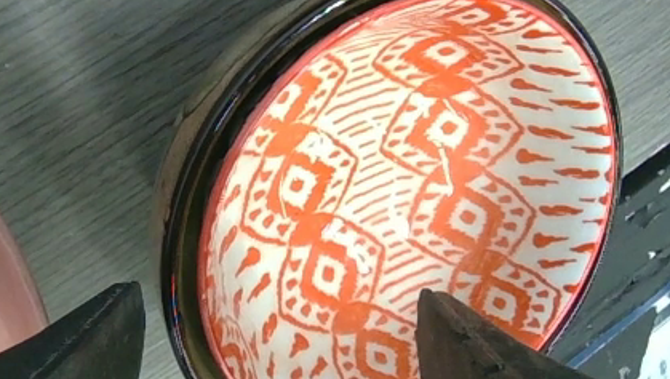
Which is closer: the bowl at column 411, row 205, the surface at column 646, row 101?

The bowl at column 411, row 205.

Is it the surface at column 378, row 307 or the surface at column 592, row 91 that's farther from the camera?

The surface at column 378, row 307.

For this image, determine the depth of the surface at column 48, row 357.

~0.095 metres.

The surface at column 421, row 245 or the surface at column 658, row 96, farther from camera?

The surface at column 658, row 96.

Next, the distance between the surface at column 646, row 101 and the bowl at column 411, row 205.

~0.130 metres.

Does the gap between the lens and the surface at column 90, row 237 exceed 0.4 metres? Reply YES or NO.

NO.

